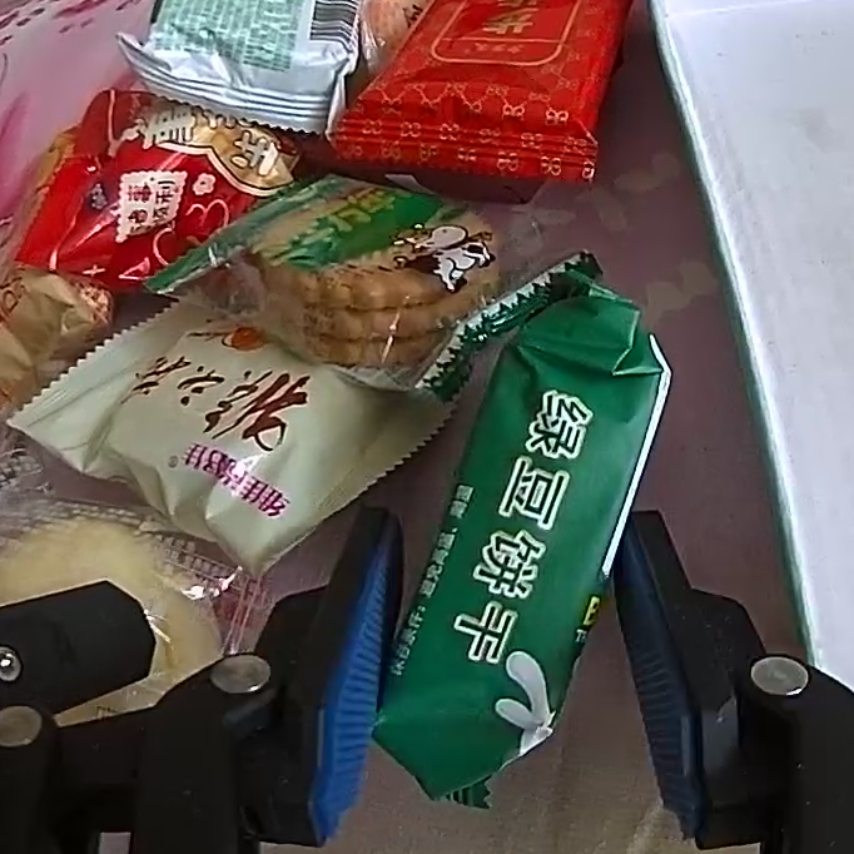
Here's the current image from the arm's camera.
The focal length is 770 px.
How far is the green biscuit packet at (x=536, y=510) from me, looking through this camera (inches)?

4.0

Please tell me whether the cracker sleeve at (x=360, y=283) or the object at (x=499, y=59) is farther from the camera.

object at (x=499, y=59)

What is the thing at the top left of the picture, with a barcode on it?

It is a silver and pale green snack packet.

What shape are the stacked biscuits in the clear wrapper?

Round with scalloped edges

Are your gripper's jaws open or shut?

Your gripper's jaws are open.

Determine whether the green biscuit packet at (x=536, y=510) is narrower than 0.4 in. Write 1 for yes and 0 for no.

0

